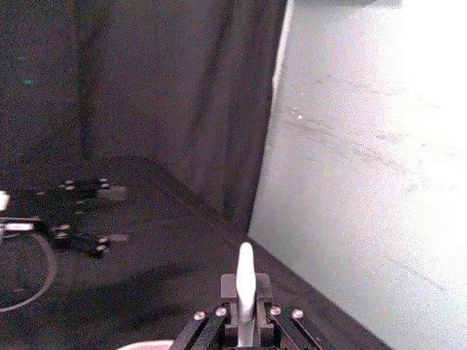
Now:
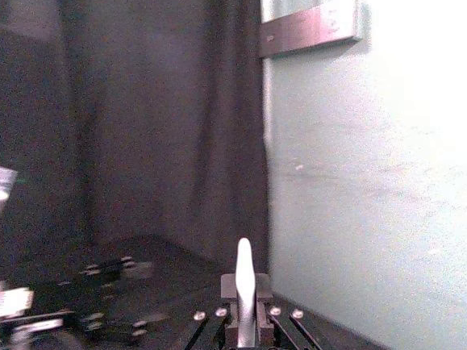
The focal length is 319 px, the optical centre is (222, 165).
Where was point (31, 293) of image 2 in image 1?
[7, 197]
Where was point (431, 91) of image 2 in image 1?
[452, 62]
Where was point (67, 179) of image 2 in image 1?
[65, 92]
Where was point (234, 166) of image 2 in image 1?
[235, 105]
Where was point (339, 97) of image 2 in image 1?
[356, 52]
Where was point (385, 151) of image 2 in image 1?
[387, 117]
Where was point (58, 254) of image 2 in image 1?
[53, 162]
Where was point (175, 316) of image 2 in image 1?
[146, 238]
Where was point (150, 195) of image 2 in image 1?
[147, 121]
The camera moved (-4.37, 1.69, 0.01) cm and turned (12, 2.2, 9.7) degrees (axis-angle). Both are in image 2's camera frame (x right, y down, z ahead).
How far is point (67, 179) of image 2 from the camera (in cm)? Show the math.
Same point in image 1: (65, 92)
Lens distortion: small
Corrected for the turn = (65, 92) rotated by (-12, -2.2, -9.7) degrees = (48, 187)
Shift in x = 48 − 67 = -19 px
Pixels from centre = 48 − 222 = -174 px
Depth = (focal length × move right − pixels from centre × move ahead) / shift = (319 × (-4.37) − (-174) × 0.01) / (-19) = (-1394.03 − (-1.74)) / (-19) = -1392.29 / (-19) = 73.3 cm
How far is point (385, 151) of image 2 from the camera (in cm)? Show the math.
Same point in image 1: (387, 117)
Lens distortion: small
Corrected for the turn = (387, 117) rotated by (-12, -2.2, -9.7) degrees = (365, 159)
Shift in x = 365 − 385 = -20 px
Pixels from centre = 365 − 222 = 143 px
Depth = (focal length × move right − pixels from centre × move ahead) / shift = (319 × (-4.37) − 143 × 0.01) / (-20) = (-1394.03 − 1.43) / (-20) = -1395.46 / (-20) = 69.8 cm
